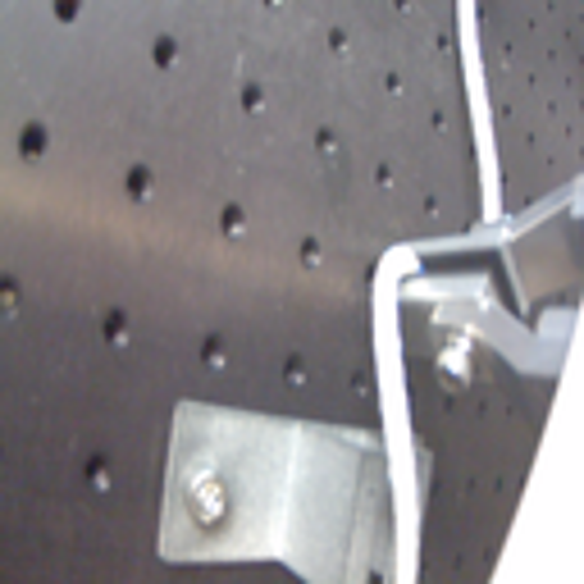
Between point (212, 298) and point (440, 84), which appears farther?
point (440, 84)

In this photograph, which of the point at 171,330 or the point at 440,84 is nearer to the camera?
the point at 171,330

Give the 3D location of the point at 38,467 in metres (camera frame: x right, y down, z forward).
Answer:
(-0.053, 0.027, 0.087)

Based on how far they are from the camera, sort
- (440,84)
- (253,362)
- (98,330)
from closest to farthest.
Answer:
(98,330)
(253,362)
(440,84)

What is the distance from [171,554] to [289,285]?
59 mm

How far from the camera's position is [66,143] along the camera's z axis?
9.0 centimetres

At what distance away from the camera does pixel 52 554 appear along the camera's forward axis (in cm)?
8.8

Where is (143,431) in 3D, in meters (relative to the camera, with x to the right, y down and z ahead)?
(-0.034, 0.023, 0.101)

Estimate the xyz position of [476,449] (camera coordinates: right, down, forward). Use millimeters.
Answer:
(72, 46, 180)

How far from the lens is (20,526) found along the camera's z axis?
8.4cm

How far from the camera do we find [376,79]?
142 mm

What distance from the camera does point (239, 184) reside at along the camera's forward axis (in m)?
0.115

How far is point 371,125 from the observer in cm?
14.1

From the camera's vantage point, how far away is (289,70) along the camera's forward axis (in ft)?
0.403

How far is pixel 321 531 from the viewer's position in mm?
109

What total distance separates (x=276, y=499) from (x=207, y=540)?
2.0 centimetres

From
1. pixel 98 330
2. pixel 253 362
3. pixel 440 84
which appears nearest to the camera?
pixel 98 330

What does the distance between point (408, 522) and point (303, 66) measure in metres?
0.093

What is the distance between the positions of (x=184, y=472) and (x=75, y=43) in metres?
0.076

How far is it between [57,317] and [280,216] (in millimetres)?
58

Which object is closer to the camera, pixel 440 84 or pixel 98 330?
pixel 98 330

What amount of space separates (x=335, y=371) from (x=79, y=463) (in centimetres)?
7.1

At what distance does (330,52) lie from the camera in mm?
131
